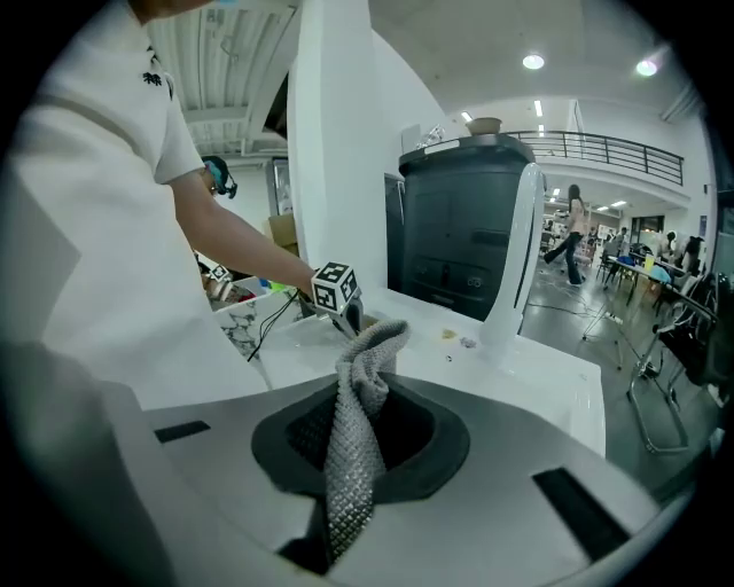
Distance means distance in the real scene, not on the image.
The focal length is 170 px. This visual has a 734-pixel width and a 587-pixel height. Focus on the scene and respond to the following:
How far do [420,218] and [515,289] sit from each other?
64.5 centimetres

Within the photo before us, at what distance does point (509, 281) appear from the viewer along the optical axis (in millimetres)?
122

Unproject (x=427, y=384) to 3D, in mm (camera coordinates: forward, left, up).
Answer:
(83, -32, -51)

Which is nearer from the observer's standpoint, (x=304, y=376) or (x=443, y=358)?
(x=304, y=376)

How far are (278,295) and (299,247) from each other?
0.88 meters

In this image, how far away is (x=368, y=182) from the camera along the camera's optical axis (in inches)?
21.11

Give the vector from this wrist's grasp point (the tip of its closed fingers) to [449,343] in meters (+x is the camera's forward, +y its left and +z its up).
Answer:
(0.295, -0.212, -0.084)

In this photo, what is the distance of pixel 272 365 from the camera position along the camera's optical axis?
36.1 cm

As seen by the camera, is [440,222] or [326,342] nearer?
[326,342]

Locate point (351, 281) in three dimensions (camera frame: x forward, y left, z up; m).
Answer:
(0.352, 0.032, 0.015)

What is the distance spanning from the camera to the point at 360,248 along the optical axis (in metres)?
0.59

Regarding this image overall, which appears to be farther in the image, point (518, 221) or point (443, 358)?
point (443, 358)

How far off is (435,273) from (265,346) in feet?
2.17

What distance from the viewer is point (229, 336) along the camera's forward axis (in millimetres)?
596

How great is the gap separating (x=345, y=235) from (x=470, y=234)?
0.43 meters

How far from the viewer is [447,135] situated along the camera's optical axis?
1.764 ft

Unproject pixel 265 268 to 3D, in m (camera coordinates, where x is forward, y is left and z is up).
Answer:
(0.295, 0.189, 0.037)

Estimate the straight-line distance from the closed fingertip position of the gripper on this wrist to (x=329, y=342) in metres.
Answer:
0.37

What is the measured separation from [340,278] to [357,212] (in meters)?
0.32

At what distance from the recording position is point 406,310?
0.55m

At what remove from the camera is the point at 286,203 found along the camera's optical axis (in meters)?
1.96

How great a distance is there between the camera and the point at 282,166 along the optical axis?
180.1cm

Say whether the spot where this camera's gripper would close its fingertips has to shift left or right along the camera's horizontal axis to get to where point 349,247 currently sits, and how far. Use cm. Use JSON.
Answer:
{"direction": "left", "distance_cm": 5.2}

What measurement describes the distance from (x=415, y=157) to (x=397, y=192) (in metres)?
0.51

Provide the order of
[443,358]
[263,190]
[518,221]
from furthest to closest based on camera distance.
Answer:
[263,190] > [443,358] > [518,221]

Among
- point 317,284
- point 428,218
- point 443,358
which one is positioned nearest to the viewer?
point 317,284

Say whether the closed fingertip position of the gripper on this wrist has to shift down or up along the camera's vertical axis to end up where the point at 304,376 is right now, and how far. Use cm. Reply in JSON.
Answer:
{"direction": "down", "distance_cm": 14.3}
